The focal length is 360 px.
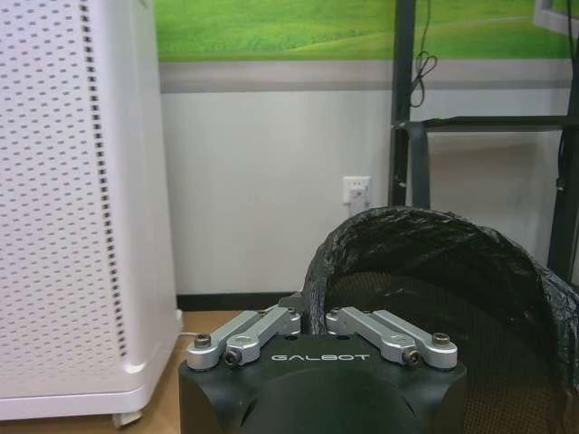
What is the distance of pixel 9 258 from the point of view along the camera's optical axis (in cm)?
57.1

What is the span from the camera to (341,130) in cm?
106.5

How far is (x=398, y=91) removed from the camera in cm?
91.5

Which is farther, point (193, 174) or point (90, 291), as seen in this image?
point (193, 174)

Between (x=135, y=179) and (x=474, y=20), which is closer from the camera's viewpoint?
(x=135, y=179)

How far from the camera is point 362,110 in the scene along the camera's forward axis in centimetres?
105.5

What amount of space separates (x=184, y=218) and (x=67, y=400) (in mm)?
581

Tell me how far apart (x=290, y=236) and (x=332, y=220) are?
0.140 m

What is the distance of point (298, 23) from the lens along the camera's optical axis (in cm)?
99.9

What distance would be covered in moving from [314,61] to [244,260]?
2.078 feet

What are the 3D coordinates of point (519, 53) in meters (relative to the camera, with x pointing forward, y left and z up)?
(1.041, -0.674, 0.499)

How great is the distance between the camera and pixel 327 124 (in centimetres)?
105.9

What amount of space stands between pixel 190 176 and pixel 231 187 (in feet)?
0.412

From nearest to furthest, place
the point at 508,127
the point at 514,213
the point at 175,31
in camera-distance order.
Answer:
1. the point at 508,127
2. the point at 175,31
3. the point at 514,213

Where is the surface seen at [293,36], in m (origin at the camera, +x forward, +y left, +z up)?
(1.005, -0.007, 0.529)

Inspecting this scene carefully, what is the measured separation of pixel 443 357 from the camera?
14.1 centimetres

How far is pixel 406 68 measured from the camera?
0.903 meters

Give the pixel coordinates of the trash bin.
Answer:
[434,272]
